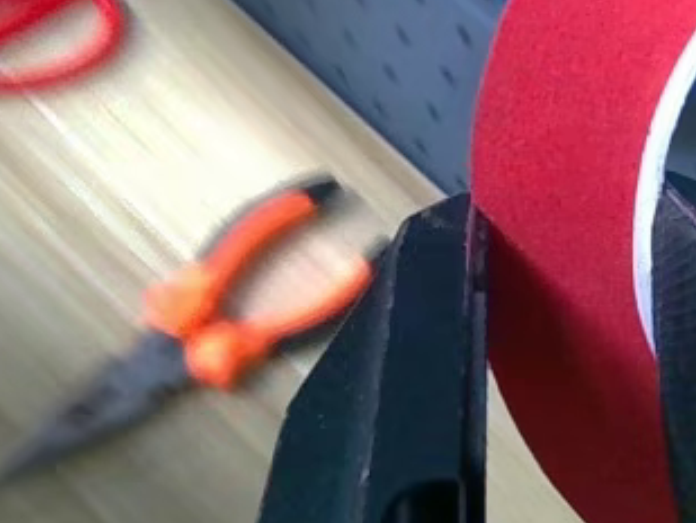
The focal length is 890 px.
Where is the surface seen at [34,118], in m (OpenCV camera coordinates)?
(-0.123, -0.058, 0.369)

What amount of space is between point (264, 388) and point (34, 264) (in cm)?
9.5

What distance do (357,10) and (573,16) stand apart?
0.294 metres

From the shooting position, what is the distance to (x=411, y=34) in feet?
1.160

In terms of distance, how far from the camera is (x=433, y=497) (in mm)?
62

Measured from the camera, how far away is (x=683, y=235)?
84 mm

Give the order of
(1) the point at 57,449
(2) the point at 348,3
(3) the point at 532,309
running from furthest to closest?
(2) the point at 348,3 → (1) the point at 57,449 → (3) the point at 532,309

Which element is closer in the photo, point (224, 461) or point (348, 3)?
point (224, 461)

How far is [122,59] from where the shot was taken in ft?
1.272

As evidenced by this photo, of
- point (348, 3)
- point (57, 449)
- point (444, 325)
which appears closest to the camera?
point (444, 325)

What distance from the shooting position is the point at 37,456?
12.32 inches

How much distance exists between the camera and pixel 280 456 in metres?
0.070

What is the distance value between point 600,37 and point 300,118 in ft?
1.005

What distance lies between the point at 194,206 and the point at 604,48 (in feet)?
0.948

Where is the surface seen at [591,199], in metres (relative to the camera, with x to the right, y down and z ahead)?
(0.025, -0.006, 0.090)

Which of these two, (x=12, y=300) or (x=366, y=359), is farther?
(x=12, y=300)

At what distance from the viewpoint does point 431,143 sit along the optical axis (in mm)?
379

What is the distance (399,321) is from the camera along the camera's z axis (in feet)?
0.242

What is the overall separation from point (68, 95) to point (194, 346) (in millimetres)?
122

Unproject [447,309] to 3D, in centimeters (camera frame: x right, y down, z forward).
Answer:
(0.8, 0.4, 7.3)

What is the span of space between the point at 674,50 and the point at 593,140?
12 millimetres

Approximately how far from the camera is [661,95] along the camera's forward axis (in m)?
0.086

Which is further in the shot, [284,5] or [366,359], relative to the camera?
[284,5]
